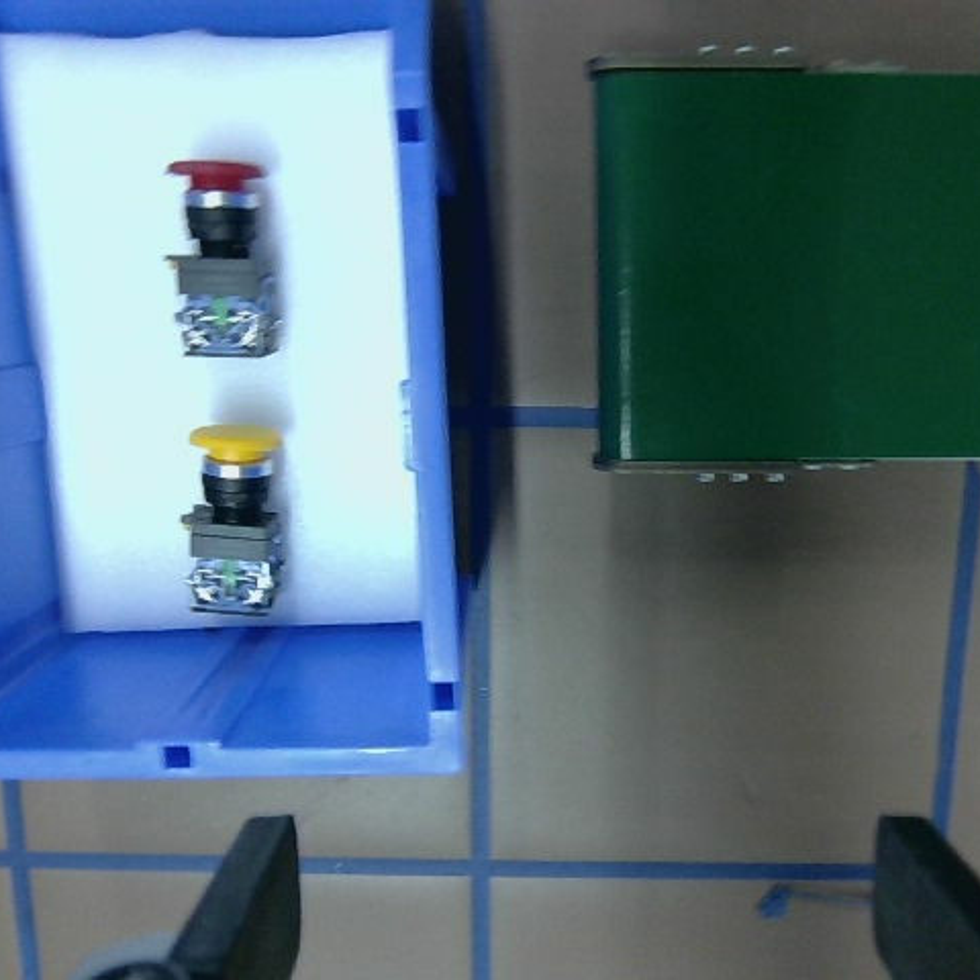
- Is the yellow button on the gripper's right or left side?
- I'm going with left.
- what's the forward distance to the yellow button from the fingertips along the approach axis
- The yellow button is 23.8 centimeters ahead.
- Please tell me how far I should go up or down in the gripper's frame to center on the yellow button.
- Just 5.1 centimeters up.
